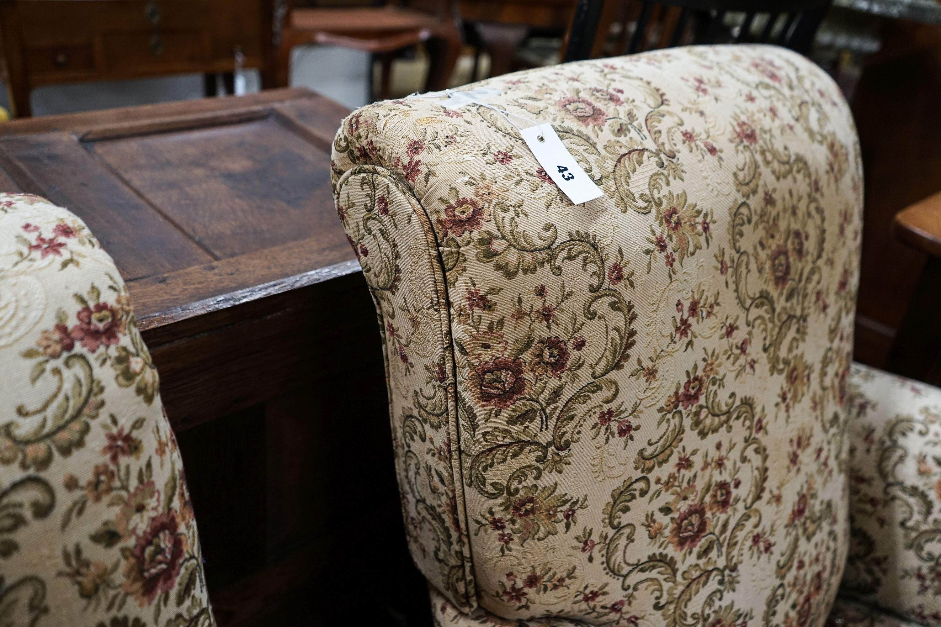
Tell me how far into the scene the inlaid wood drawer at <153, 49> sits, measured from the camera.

The depth is 3285mm.

